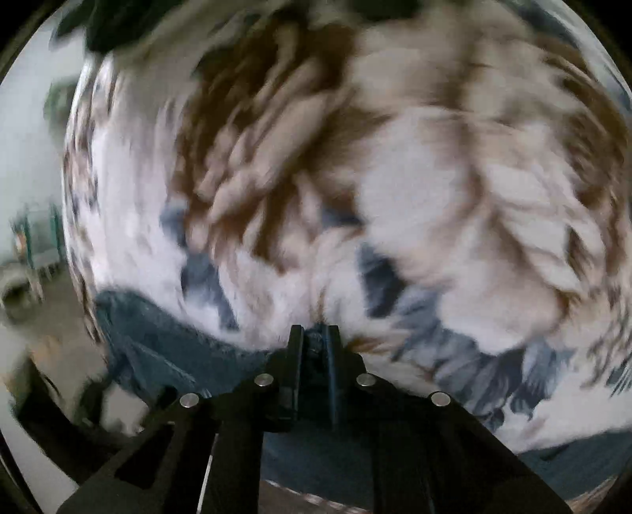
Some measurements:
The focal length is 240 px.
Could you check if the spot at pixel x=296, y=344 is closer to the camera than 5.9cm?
No

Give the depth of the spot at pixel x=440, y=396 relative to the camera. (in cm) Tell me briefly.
6.7cm, roughly.

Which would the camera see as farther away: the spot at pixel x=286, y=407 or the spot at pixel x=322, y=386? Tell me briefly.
The spot at pixel x=322, y=386 is further.

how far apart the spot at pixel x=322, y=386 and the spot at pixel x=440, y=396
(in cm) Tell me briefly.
That's roughly 5.4cm.

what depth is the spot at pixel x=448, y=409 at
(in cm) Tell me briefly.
It's 6.1cm away.

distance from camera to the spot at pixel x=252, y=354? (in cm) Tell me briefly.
Somewhere near 14.3cm.

